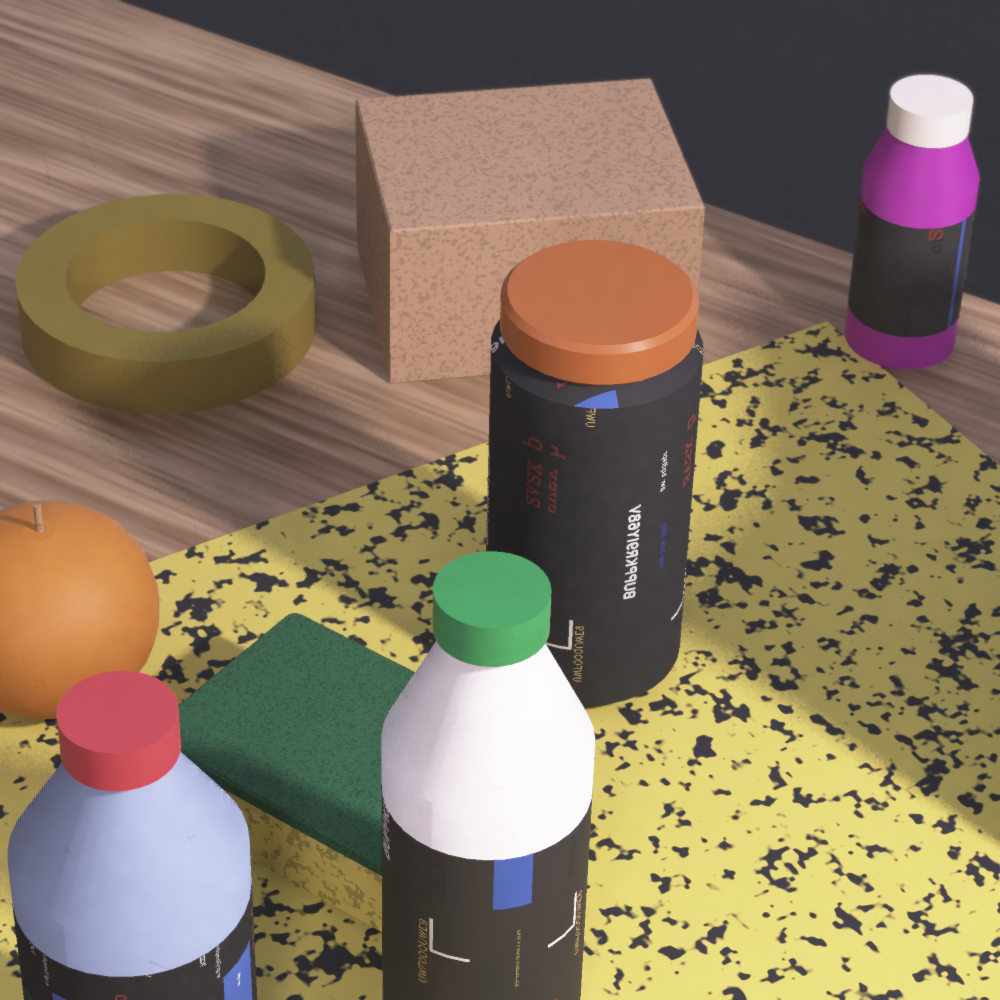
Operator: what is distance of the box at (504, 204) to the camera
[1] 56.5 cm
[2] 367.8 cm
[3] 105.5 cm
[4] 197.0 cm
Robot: [3]
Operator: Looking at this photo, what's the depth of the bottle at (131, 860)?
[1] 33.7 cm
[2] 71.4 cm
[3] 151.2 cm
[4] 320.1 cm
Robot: [2]
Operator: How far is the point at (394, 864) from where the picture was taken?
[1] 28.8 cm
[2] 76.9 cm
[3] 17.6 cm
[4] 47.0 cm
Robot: [2]
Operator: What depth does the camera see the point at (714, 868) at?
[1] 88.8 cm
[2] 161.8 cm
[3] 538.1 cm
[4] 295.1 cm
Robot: [1]
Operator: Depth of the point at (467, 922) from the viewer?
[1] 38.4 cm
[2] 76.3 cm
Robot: [2]
